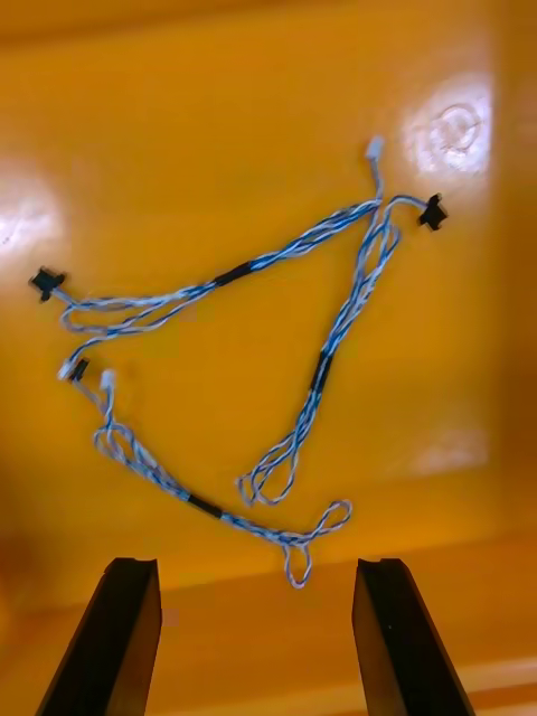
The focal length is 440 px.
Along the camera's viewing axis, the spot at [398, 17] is 0.171 metres out.
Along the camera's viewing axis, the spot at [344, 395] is 0.214 metres out.
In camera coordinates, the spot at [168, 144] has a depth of 0.179 metres.
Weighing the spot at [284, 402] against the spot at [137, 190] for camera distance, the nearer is the spot at [137, 190].
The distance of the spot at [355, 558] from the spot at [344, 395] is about 0.097 metres.
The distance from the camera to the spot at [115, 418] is 0.211 metres.
